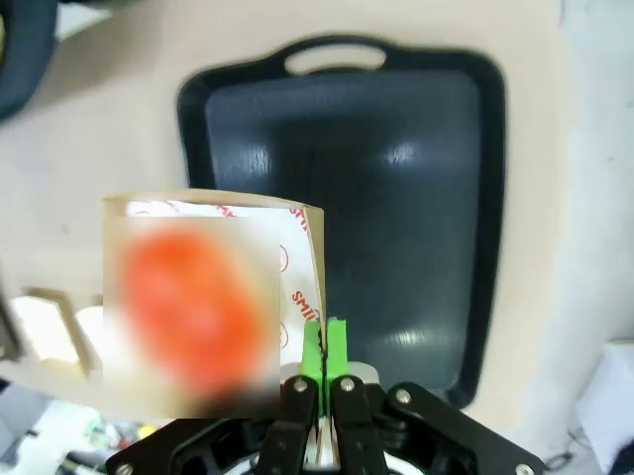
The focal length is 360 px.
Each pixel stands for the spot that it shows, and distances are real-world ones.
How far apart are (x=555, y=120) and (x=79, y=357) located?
70.6 cm

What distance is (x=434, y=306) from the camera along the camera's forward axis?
0.36 metres

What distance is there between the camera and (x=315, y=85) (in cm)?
29.2

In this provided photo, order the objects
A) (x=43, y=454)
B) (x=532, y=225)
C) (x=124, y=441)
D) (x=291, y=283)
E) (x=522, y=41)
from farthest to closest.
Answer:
(x=124, y=441)
(x=43, y=454)
(x=532, y=225)
(x=522, y=41)
(x=291, y=283)

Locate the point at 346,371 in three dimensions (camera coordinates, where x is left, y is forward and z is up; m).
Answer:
(-0.009, 0.114, -0.042)

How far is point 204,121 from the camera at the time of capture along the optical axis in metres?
0.31

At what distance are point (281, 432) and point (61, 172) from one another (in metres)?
0.43

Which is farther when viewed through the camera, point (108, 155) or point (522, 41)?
point (108, 155)

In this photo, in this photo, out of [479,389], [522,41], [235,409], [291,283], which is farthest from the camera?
[479,389]

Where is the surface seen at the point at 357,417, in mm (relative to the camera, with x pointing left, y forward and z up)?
(-10, 89, -46)

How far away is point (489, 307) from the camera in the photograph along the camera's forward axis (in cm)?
32.7

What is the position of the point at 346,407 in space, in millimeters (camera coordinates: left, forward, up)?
(-8, 93, -45)

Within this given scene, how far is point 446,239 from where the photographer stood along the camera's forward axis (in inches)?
12.93

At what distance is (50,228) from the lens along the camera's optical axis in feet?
1.28

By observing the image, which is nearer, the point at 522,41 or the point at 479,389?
the point at 522,41

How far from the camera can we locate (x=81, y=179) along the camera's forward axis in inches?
14.05

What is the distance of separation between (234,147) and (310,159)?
0.07 meters

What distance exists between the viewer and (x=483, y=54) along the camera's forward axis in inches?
9.51

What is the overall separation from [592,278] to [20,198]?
3.828ft

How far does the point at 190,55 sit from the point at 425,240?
0.943 feet

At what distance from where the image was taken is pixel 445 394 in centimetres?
39.6

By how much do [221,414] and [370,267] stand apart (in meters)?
0.27

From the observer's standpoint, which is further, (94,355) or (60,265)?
(94,355)
